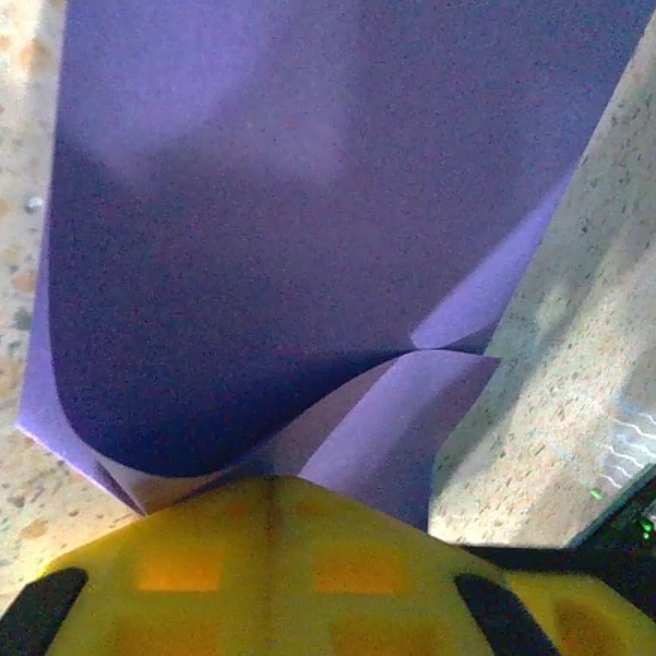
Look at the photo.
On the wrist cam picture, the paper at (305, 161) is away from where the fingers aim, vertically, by 56 millimetres up.
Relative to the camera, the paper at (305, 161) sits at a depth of 67 millimetres.
